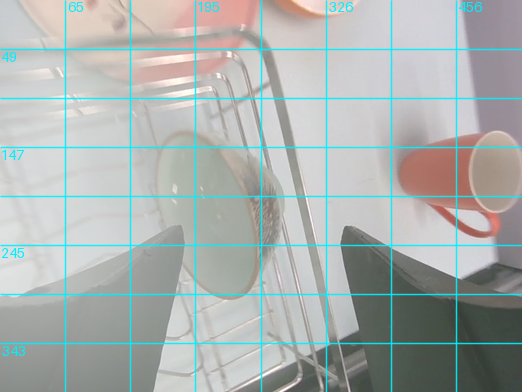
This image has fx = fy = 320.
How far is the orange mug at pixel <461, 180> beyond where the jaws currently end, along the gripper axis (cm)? approximately 13.0 cm
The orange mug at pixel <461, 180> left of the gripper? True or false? false
